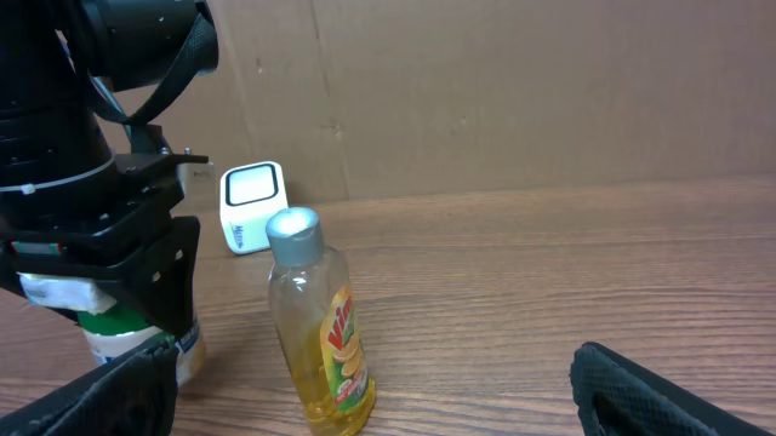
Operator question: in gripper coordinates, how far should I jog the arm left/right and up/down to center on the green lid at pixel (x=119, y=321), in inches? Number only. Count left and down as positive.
(6.3, 3.3)

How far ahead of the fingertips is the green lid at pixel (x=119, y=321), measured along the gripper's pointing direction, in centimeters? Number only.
11.4

